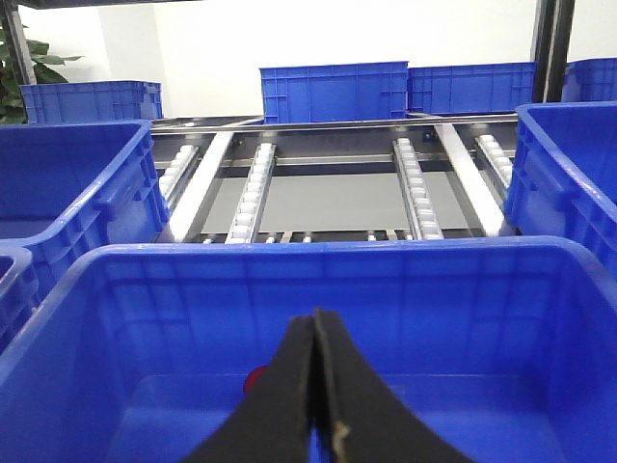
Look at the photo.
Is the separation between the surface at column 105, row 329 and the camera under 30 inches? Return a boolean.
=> true
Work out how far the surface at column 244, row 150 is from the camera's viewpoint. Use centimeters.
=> About 107.5 centimeters from the camera.
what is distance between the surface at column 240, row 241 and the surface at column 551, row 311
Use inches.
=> Roughly 17.4 inches in a straight line.
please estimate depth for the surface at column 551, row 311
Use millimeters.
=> Its depth is about 420 millimeters.
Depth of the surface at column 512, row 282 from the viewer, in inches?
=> 16.4 inches from the camera.
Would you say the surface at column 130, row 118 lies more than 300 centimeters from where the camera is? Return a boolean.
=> false
